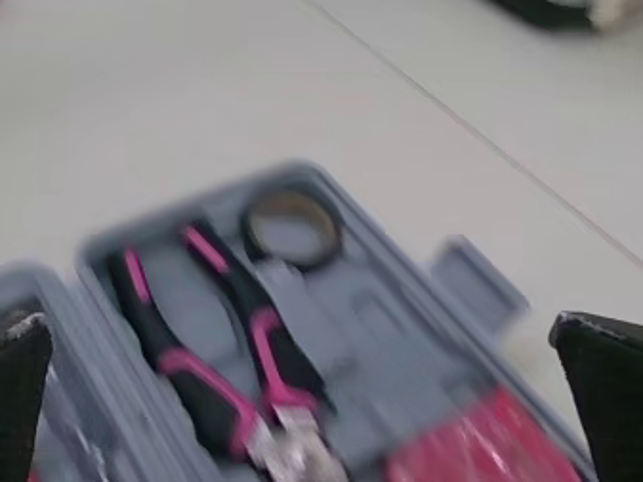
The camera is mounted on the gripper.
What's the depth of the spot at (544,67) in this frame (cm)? about 44.3 cm
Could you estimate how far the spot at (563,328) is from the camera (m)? about 0.101 m
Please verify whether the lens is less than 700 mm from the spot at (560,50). yes
